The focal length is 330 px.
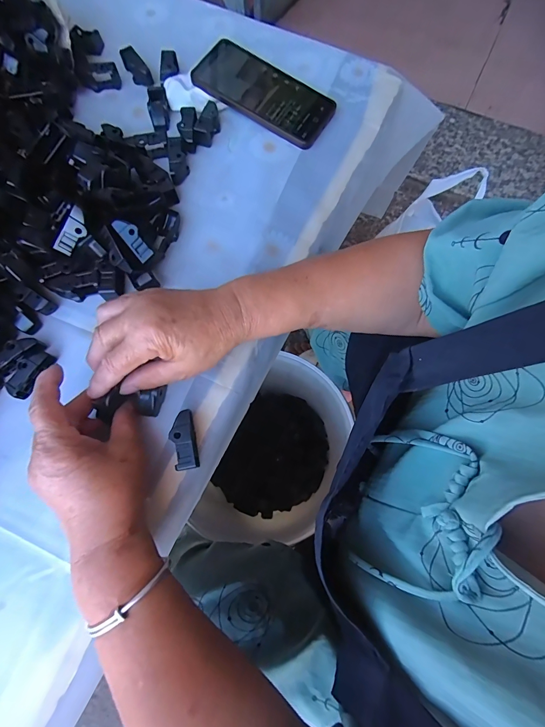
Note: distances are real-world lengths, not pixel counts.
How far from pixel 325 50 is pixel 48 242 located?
43.4cm

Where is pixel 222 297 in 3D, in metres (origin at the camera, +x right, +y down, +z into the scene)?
(-0.042, -0.055, 0.276)

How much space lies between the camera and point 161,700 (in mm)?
191

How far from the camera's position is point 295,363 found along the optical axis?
21.07 inches

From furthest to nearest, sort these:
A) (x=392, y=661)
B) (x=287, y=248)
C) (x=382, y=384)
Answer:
1. (x=287, y=248)
2. (x=382, y=384)
3. (x=392, y=661)

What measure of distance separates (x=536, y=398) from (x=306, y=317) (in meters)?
0.168

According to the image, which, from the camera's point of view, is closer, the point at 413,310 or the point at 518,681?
the point at 518,681

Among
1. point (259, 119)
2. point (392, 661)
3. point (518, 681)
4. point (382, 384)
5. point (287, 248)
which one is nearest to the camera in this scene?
point (518, 681)

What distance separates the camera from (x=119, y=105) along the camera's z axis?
0.410 meters

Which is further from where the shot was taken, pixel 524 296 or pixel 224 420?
pixel 224 420

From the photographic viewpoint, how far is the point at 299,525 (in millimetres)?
513

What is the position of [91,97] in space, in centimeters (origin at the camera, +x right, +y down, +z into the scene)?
(-22.6, -33.2, 41.6)

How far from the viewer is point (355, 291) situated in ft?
0.955

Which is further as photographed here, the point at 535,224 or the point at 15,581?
the point at 15,581

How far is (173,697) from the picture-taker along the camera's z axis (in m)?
0.192

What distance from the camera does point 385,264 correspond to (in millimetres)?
291

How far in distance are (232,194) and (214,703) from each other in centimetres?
42.8

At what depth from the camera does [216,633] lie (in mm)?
241

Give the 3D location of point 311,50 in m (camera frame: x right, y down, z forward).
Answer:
(0.052, -0.418, 0.445)

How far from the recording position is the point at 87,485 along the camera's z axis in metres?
0.226

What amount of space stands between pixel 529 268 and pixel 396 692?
23.5cm

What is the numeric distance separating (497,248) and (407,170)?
459 millimetres

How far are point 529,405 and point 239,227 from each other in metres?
0.303
